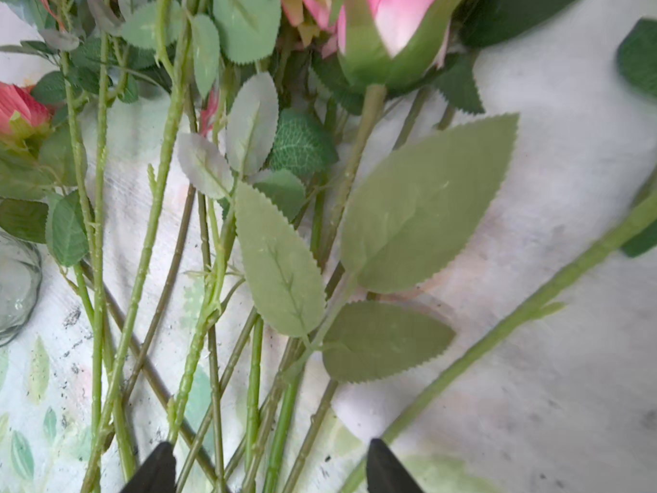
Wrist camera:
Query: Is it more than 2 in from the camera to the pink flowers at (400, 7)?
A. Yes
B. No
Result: A.
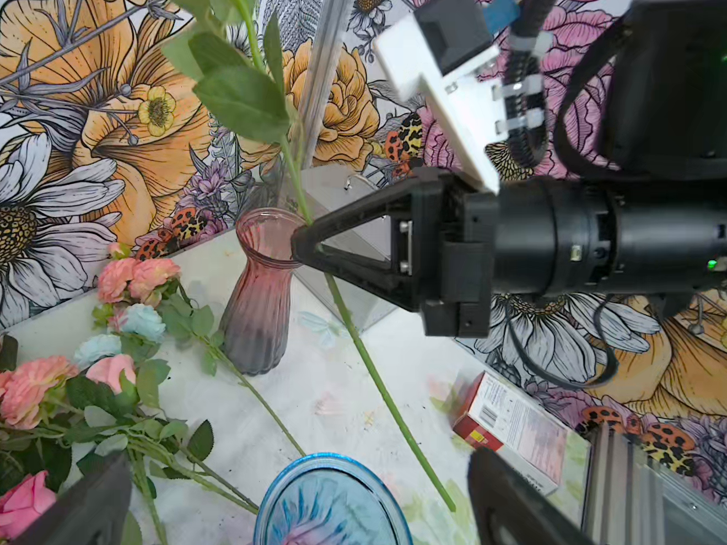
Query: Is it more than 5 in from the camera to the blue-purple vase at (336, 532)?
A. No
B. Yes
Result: B.
